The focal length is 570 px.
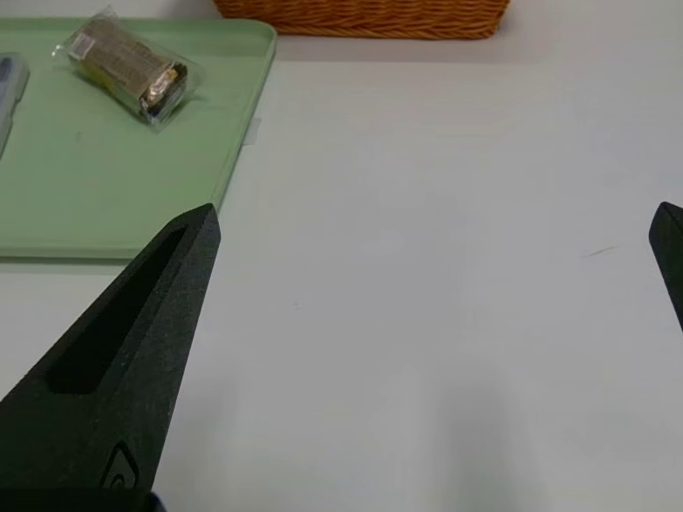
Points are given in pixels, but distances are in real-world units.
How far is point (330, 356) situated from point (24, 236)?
0.176 m

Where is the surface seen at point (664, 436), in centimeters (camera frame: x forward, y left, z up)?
(20.5, -12.2, -6.8)

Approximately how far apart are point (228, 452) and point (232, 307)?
2.74 inches

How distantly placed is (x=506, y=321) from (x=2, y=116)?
1.078 feet

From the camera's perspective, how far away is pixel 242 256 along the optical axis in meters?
0.285

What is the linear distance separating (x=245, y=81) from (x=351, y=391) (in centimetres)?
26.4

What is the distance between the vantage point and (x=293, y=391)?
0.229 meters

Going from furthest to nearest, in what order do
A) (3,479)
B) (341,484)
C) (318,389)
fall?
(318,389) > (341,484) > (3,479)

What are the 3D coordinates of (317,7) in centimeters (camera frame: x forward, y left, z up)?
(44.1, 1.8, 19.4)

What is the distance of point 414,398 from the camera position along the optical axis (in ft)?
0.731

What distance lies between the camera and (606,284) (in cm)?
25.9

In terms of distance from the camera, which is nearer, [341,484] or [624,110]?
[341,484]

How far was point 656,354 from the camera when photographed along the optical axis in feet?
0.757

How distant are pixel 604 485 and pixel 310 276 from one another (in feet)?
0.494

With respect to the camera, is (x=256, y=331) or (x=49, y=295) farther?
(x=49, y=295)

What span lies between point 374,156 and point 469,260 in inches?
3.93

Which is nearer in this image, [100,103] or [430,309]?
[430,309]

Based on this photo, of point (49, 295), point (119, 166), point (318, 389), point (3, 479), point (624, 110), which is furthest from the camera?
point (624, 110)

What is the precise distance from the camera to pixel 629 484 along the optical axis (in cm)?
19.3

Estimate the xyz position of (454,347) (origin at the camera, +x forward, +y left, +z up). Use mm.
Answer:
(239, -49, -39)

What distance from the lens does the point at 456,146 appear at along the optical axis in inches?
13.57

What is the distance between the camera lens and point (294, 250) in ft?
0.935

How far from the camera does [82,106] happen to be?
1.278 ft
